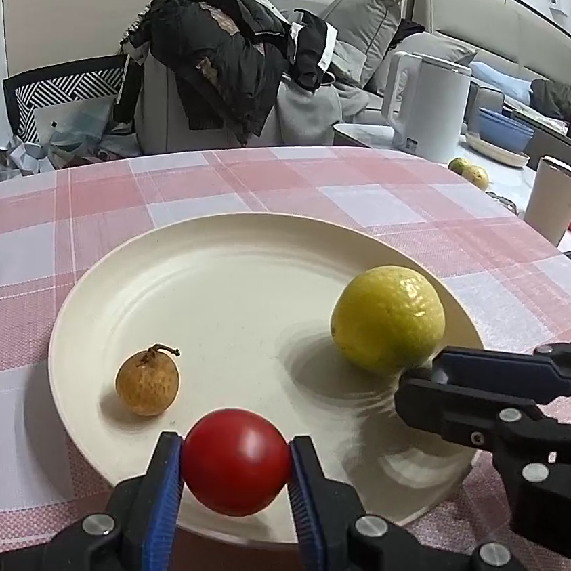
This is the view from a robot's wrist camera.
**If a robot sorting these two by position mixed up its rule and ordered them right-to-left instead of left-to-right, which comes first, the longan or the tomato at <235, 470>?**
the tomato

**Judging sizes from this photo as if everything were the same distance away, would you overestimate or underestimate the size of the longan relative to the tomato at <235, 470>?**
underestimate

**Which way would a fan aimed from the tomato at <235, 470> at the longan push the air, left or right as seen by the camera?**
left

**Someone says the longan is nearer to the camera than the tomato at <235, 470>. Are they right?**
no

